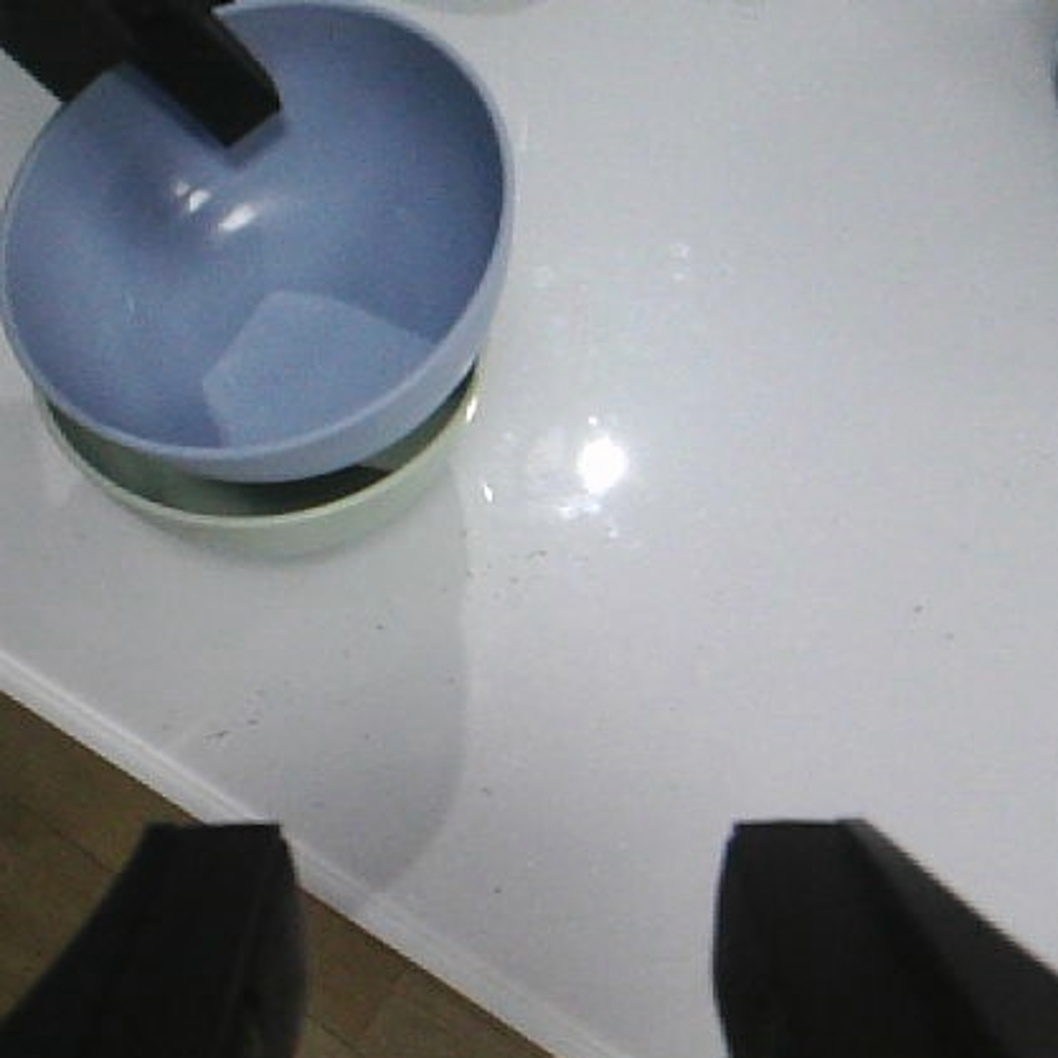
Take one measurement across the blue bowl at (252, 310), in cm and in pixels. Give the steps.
Actual size: about 13.9 cm
Opposite edges: (28, 156), (490, 310)
Apparent size = sqrt((490 - 28)^2 + (310 - 156)^2) = 487 px
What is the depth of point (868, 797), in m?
0.364
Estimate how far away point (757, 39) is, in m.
0.516
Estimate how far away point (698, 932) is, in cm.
34.6
